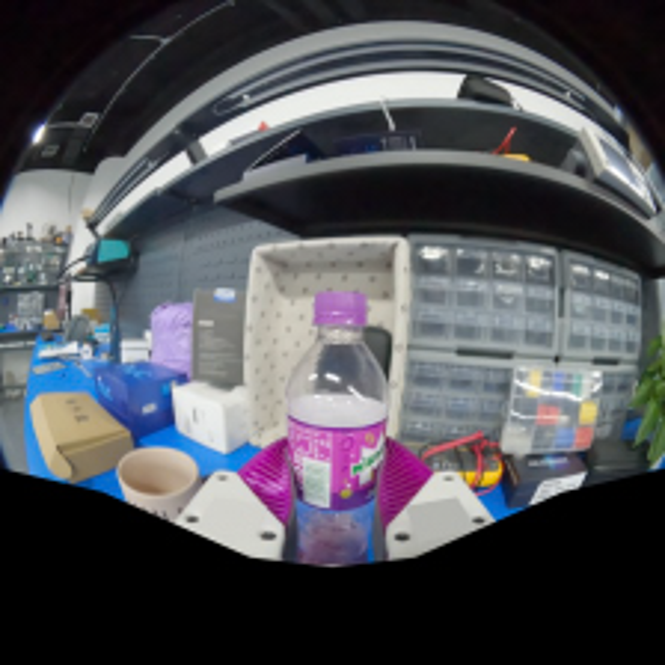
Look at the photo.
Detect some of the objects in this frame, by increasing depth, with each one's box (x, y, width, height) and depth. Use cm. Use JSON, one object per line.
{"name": "beige cup", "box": [116, 448, 86, 74], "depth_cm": 20.8}
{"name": "yellow multimeter", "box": [425, 445, 77, 42], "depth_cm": 30.5}
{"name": "blue box", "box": [95, 362, 92, 77], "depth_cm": 35.9}
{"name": "white box", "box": [172, 383, 77, 71], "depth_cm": 37.9}
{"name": "black box", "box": [335, 131, 84, 26], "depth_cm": 40.0}
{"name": "beige fabric storage bin", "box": [243, 238, 167, 210], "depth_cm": 46.4}
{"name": "dark gray box", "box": [193, 288, 53, 101], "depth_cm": 47.4}
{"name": "purple bag", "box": [151, 303, 42, 77], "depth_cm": 52.1}
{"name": "white box", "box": [122, 338, 29, 24], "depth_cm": 72.9}

